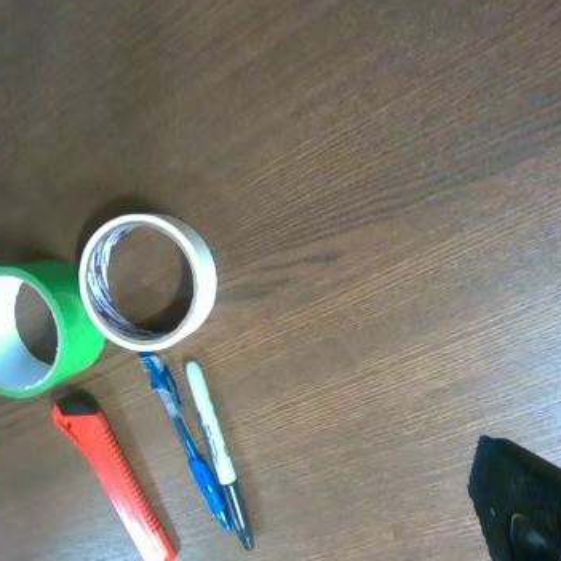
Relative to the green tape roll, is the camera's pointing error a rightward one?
Yes.
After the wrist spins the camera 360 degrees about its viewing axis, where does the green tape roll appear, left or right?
Left.
